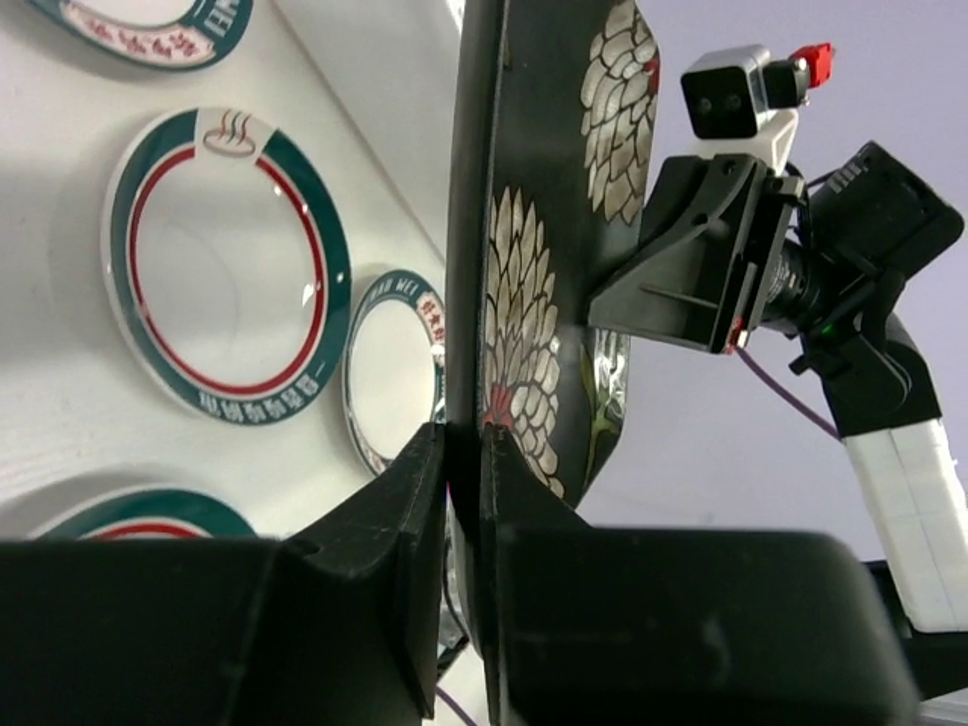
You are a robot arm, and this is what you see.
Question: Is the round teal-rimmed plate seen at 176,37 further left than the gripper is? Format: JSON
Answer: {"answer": true}

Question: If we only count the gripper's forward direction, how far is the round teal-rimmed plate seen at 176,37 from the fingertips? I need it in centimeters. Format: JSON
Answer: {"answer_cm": 27.1}

